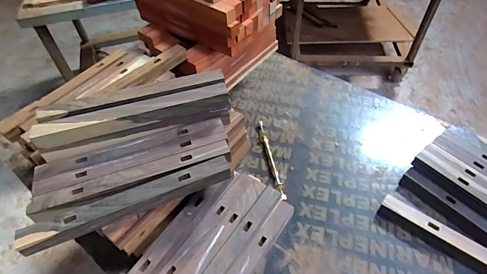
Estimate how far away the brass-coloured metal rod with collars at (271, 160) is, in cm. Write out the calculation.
Endpoints: (258, 121), (283, 200)
Actual span ≈ 19.4 cm
Span in the image = √((283 − 258)² + (200 − 121)²) = 83 px
Focal length ≈ 320 px
Distance from the camera = focal length × actual span ÷ span in the image = 320 × 19.4 ÷ 83 = 74.8 cm
